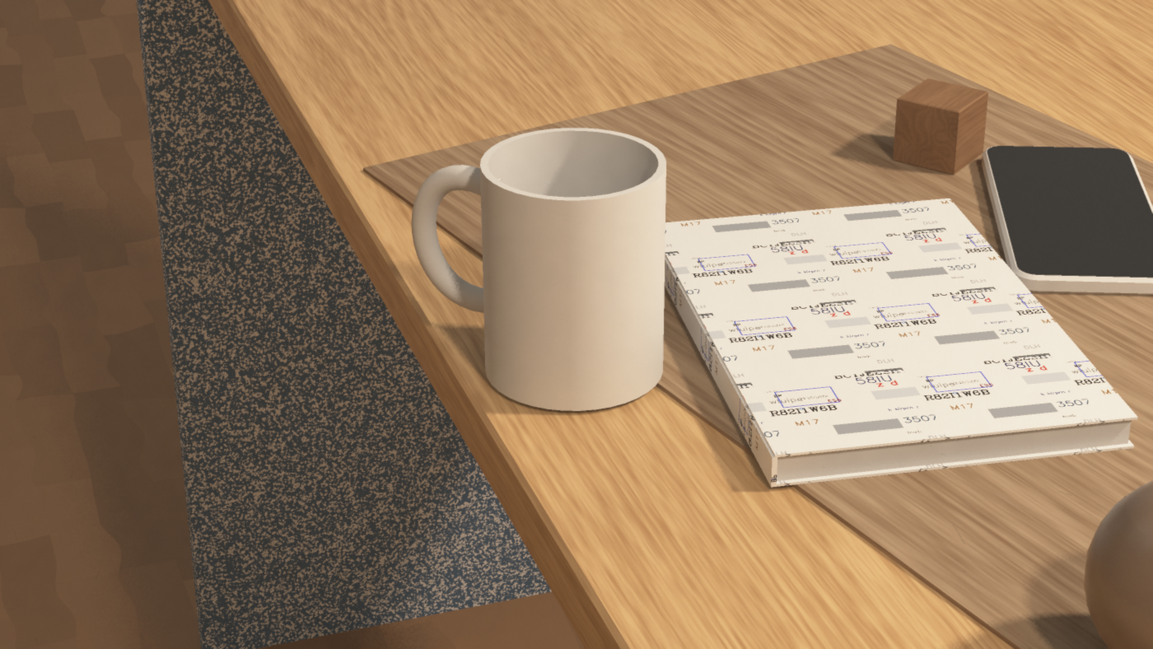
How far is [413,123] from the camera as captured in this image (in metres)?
1.119

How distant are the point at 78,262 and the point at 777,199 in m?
1.729

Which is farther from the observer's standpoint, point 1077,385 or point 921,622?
point 1077,385

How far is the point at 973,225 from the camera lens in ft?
3.283

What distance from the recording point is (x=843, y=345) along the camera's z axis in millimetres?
868

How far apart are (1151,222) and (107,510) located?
1.358 meters

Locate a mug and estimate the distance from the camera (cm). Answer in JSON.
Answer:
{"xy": [562, 264], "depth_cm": 82.1}

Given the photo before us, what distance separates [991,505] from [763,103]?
1.299 feet

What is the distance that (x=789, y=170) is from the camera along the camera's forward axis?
3.469 ft

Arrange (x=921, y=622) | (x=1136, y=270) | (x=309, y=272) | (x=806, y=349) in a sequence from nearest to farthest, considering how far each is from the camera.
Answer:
(x=921, y=622) → (x=806, y=349) → (x=1136, y=270) → (x=309, y=272)

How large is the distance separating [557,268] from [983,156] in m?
0.313

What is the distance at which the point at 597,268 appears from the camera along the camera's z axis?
822 millimetres

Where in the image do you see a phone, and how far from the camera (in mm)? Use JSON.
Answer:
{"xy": [1072, 218], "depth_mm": 987}

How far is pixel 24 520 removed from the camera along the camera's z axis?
2103mm

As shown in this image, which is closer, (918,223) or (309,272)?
(918,223)

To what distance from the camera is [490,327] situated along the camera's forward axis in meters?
0.856

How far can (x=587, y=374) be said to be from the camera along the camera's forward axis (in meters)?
0.842

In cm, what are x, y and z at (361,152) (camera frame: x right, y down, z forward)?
(-10.6, -8.5, 108.5)

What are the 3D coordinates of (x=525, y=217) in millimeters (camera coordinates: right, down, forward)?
(-19, -40, 817)
